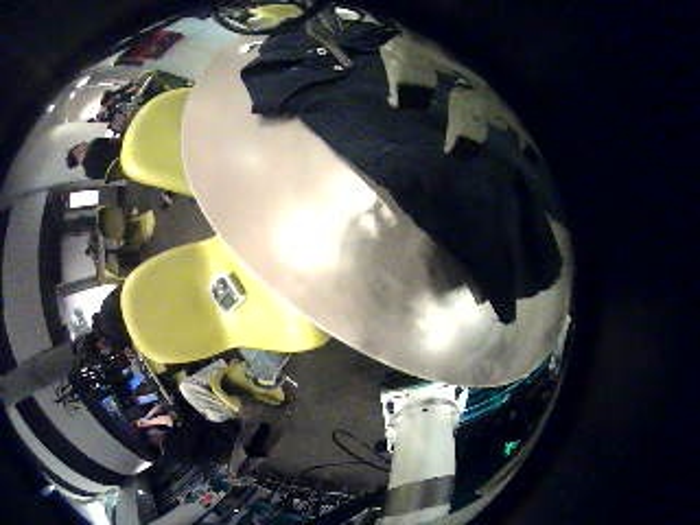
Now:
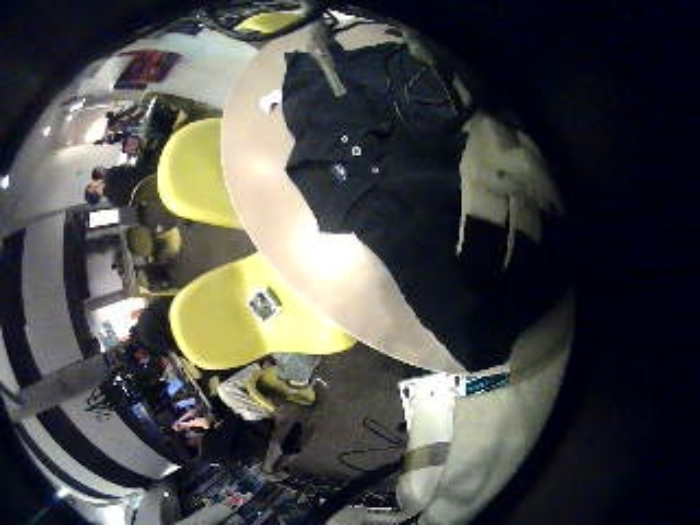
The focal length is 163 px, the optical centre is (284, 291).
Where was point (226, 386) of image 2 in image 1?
[189, 382]
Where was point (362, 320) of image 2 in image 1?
[330, 300]
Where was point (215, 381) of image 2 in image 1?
[182, 377]
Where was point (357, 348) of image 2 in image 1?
[331, 348]
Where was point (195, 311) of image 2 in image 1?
[148, 295]
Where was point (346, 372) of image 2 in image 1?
[317, 373]
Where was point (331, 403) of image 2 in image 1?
[300, 404]
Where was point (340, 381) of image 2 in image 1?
[310, 382]
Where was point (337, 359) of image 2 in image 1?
[309, 359]
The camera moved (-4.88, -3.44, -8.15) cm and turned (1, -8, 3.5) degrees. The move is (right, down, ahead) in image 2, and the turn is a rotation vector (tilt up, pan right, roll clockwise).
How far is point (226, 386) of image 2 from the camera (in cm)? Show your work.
In image 1: (189, 382)
Lens distortion: too large to triangulate
Depth: about 110.1 cm
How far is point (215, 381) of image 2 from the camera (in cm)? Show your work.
In image 1: (182, 377)
Lens distortion: too large to triangulate
Depth: about 229.8 cm
